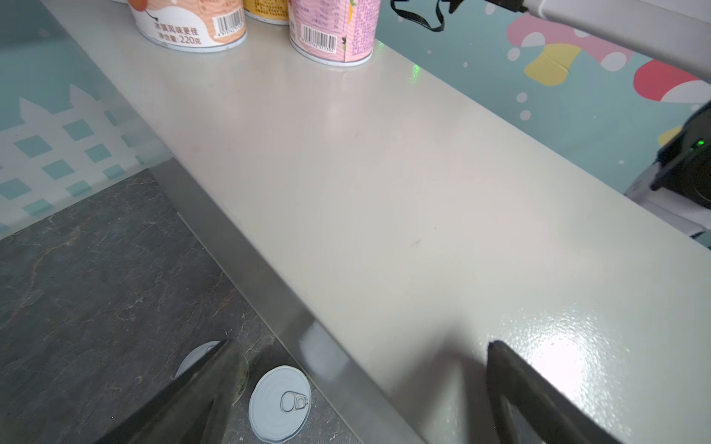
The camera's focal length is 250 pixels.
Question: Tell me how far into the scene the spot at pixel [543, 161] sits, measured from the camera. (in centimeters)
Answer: 18.6 cm

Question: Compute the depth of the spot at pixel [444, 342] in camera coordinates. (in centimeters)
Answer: 10.2 cm

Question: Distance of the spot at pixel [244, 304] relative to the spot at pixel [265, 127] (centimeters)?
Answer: 35.6 cm

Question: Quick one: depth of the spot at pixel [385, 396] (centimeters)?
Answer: 8.9 cm

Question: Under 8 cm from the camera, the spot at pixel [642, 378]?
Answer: no

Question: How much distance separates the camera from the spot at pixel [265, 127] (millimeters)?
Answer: 150 mm

